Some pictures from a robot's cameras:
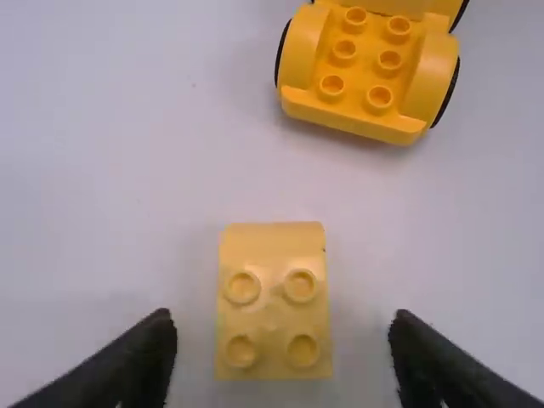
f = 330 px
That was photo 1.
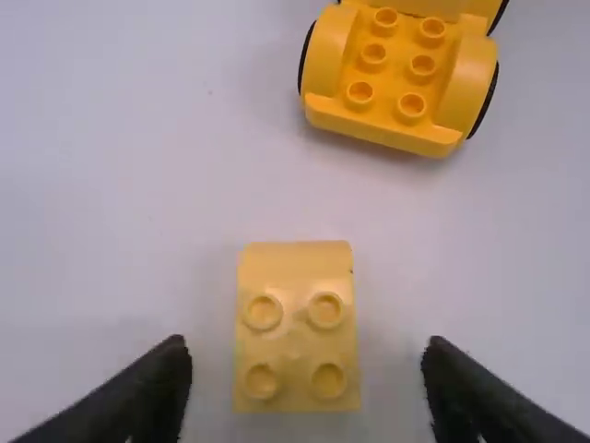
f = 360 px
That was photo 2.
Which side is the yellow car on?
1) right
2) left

1

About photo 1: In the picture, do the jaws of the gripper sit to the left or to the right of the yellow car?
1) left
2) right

1

